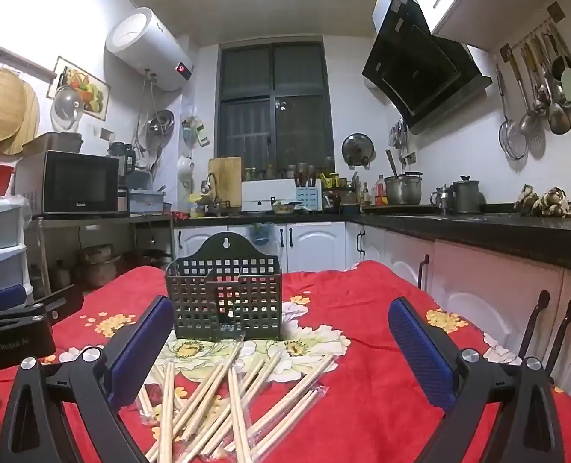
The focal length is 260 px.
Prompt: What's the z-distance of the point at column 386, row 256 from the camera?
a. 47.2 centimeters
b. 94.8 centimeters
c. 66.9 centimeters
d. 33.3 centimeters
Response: b

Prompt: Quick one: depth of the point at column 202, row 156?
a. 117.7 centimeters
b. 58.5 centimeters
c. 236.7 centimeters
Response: c

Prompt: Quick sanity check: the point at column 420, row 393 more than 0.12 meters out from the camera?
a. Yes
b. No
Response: a

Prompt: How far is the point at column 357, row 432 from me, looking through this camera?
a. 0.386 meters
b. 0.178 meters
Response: b

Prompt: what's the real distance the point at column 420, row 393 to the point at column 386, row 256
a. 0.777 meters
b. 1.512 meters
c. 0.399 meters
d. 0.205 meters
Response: a

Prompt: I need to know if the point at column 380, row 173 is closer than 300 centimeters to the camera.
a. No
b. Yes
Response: b

